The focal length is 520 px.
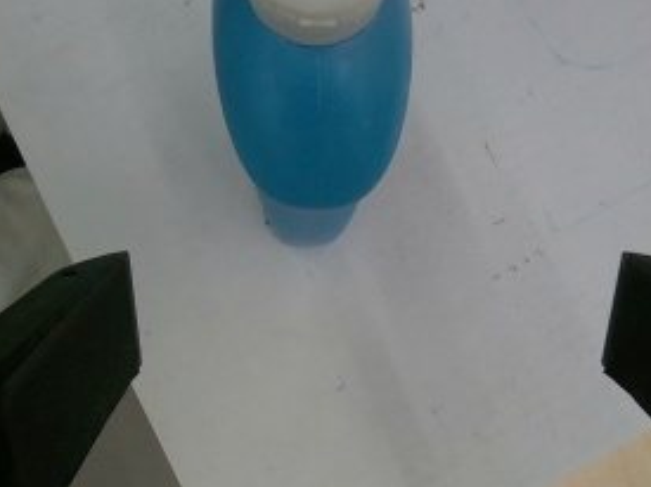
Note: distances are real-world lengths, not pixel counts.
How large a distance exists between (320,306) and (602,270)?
162 mm

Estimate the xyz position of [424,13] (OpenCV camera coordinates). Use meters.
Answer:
(0.058, -0.136, 0.301)

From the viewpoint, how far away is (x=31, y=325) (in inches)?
2.75

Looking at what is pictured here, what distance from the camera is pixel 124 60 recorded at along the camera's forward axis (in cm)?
29.1

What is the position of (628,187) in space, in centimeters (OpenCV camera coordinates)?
(17.6, -3.2, 29.8)

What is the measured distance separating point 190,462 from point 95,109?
20.2 cm

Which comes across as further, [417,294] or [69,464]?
[417,294]

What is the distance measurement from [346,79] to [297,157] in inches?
0.93

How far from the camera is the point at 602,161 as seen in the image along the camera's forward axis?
0.980 ft

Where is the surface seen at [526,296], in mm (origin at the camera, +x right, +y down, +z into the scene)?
(113, 30, 290)

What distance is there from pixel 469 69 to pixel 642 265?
23.9cm

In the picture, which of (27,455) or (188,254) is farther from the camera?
(188,254)

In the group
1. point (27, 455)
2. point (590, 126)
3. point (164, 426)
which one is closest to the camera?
point (27, 455)

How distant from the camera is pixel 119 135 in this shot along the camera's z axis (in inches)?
11.32

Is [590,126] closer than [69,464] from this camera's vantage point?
No

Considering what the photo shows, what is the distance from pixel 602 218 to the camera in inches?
11.65

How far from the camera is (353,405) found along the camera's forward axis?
0.922 feet

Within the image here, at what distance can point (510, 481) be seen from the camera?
28.1cm

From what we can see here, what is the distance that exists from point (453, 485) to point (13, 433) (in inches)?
10.51

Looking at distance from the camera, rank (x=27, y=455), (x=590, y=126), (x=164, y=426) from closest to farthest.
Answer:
(x=27, y=455) → (x=164, y=426) → (x=590, y=126)

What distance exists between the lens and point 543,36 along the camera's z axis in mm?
304

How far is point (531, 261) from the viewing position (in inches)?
11.49

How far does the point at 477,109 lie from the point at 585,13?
92 millimetres
